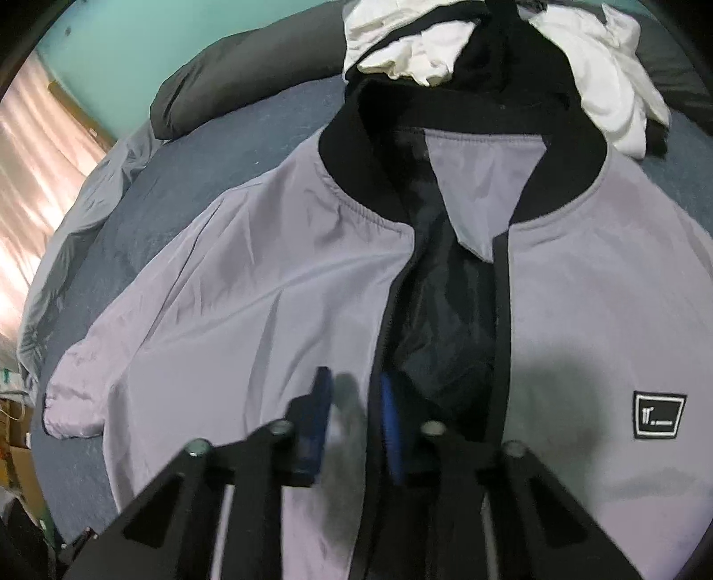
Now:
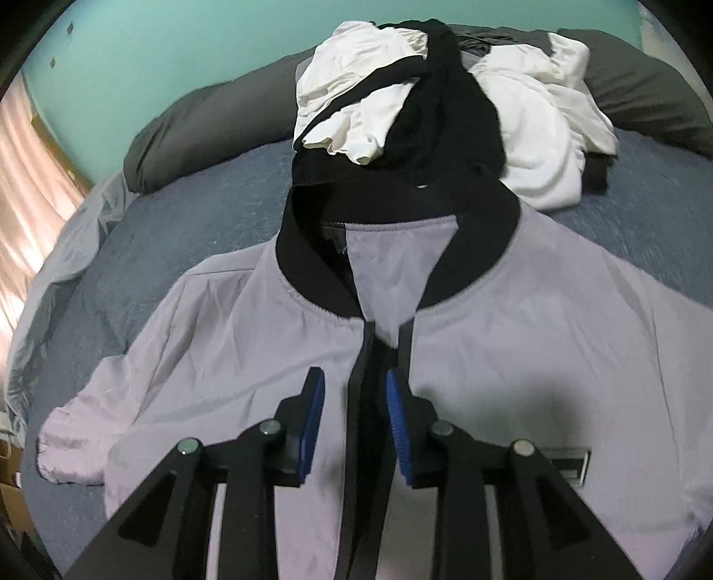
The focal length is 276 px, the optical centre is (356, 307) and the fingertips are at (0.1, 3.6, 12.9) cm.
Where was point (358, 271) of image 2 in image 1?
[442, 178]
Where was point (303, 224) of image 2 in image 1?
[371, 125]
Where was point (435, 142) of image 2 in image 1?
[506, 74]
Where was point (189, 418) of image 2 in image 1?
[204, 332]
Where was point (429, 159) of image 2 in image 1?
[504, 86]
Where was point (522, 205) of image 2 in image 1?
[606, 139]
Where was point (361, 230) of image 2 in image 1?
[442, 137]
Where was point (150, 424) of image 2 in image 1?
[160, 347]
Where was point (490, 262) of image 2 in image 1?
[583, 186]
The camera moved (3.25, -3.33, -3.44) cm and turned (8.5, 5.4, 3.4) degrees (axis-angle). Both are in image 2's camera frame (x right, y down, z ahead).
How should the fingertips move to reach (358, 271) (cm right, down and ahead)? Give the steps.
Same point in image 1: (442, 178)
Lens distortion: too large to triangulate
Estimated depth: about 19.8 cm
Right of the camera = (x - centre x) * depth / focal length = (358 - 356) * 19.8 / 276 = 0.1 cm
Down from the camera = (y - centre y) * depth / focal length = (271 - 307) * 19.8 / 276 = -2.6 cm
From the fingertips = (right, down, depth) - fingertips = (0.1, -2.6, 19.8) - (0.1, 3.6, 12.9) = (0.0, -6.2, 6.9) cm
Would closing now pinch that exact spot? no
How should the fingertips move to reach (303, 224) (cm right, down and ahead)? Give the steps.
Same point in image 1: (371, 125)
Lens distortion: too large to triangulate
Estimated depth: about 20.6 cm
Right of the camera: about -4.1 cm
Down from the camera: about -6.5 cm
From the fingertips = (right, down, depth) - fingertips = (-4.1, -6.5, 20.6) - (0.1, 3.6, 12.9) = (-4.2, -10.1, 7.7) cm
Would closing now pinch that exact spot? no
